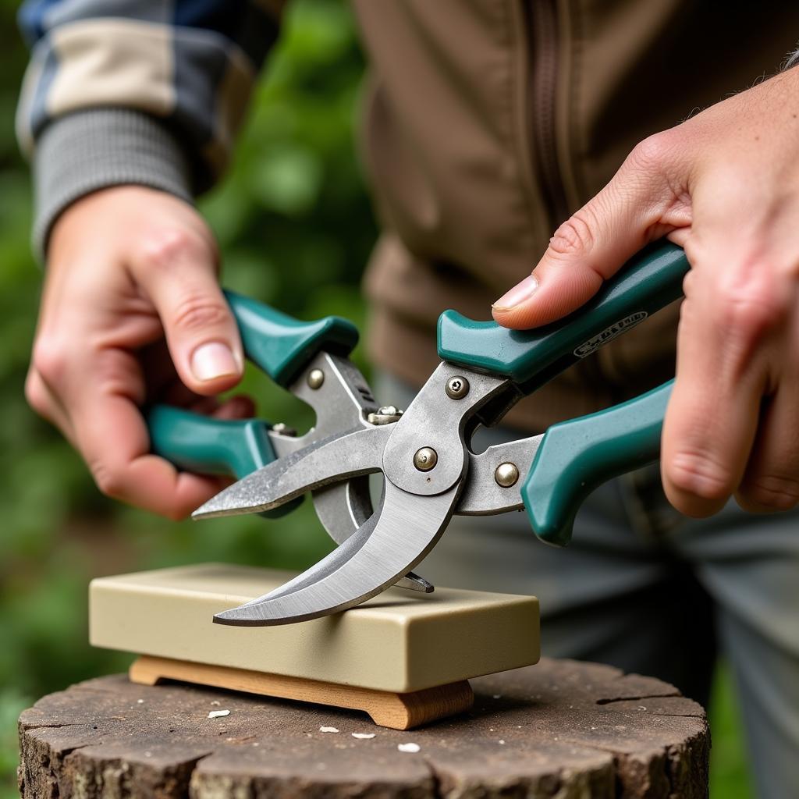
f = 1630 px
**Question:** Of the sharpening stone seen at (317, 646) and the point at (702, 379), which sits deeper in the scene?
**Answer:** the sharpening stone seen at (317, 646)

**Question:** Of the teal plastic handle grip seen at (568, 332) and the point at (97, 367), which sits deeper in the scene?
**Answer:** the point at (97, 367)

**Question:** Of the point at (495, 543) and the pruning shears seen at (420, 438), which sits deeper in the scene?
**Answer:** the point at (495, 543)

**Question:** Of the point at (236, 63) and the wooden stone holder seen at (313, 691), which sits deeper in the scene?
**Answer:** the point at (236, 63)

**Question:** Measure the straight-line distance from the teal plastic handle grip seen at (568, 332) to the sharpening stone seen at (317, 646).
**Answer:** 0.167m

**Question:** If you measured straight from the pruning shears seen at (420, 438) to the point at (495, 543) with a ruler, what would you get?
**Answer:** 0.266m

**Question:** Estimate the true distance between the point at (702, 379) and the wooden stone holder seen at (313, 691).
**Answer:** 0.222m

